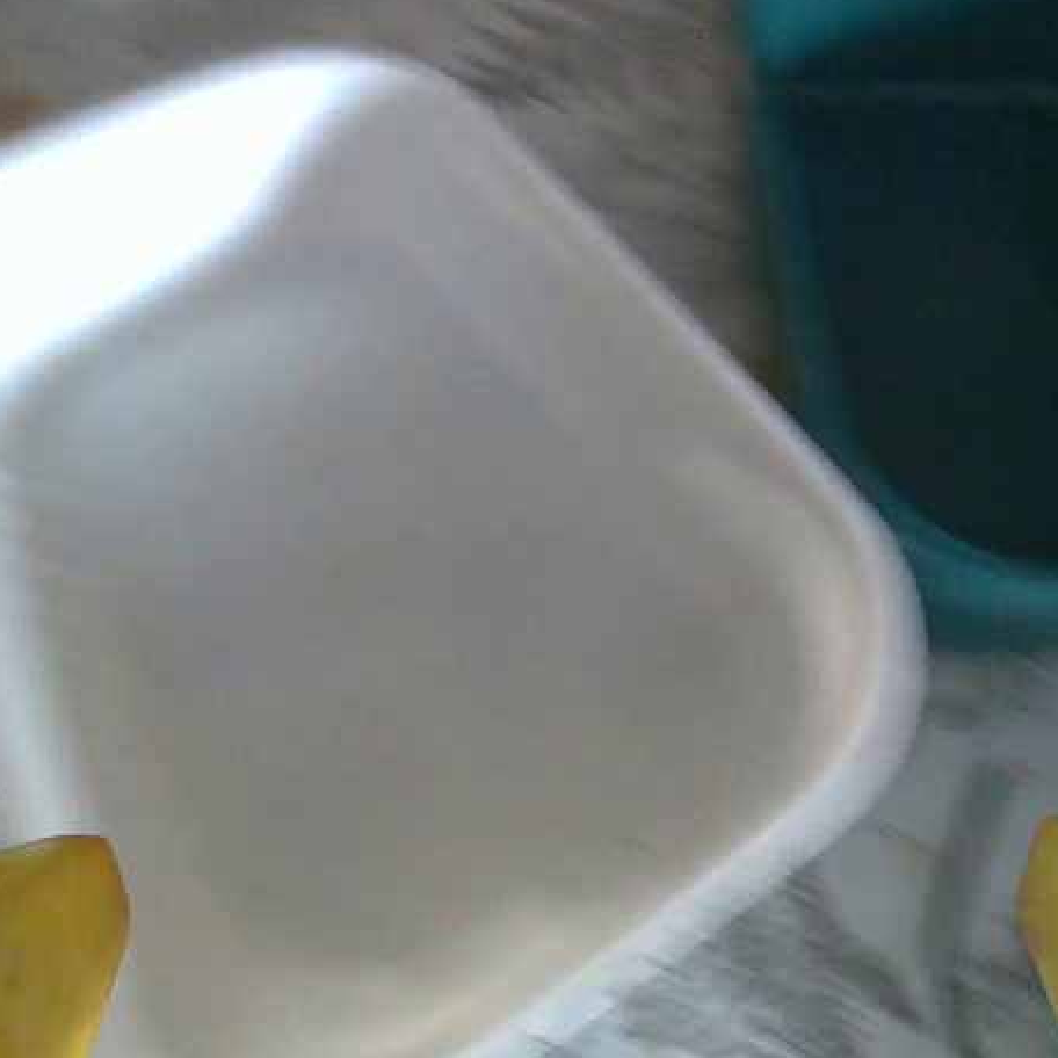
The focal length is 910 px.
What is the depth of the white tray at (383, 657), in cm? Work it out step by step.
Actual size ≈ 25.7 cm
Edges: (172, 84), (600, 1008)
Apparent size = sqrt((600 - 172)^2 + (1008 - 84)^2) = 1018 px
Depth = focal length * actual size / apparent size = 910 * 25.7 / 1018 = 23.0 cm
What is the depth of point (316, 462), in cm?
25.9
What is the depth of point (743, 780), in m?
0.217
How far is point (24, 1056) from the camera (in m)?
0.079
